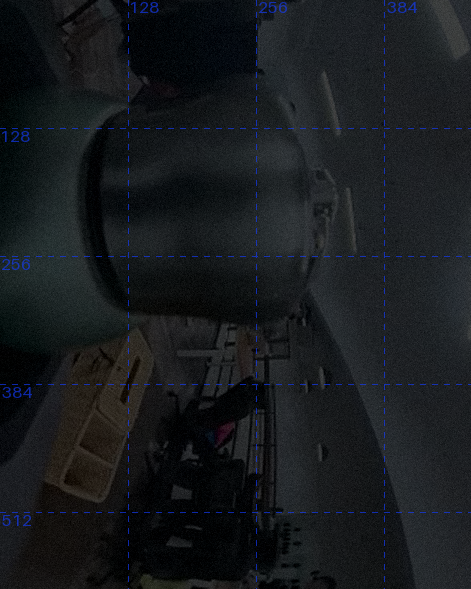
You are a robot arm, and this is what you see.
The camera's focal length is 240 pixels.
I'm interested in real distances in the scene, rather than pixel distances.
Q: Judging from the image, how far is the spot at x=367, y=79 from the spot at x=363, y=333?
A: 4.99 meters
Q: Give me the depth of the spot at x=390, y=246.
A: 4.98 meters
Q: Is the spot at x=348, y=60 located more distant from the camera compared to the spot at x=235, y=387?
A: Yes
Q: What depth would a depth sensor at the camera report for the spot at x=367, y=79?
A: 3.49 meters
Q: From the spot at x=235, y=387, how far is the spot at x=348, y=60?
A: 6.39 meters
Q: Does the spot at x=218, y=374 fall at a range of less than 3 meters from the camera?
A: No
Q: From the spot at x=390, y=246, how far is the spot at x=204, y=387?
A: 4.64 meters
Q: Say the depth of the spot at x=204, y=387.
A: 3.92 meters
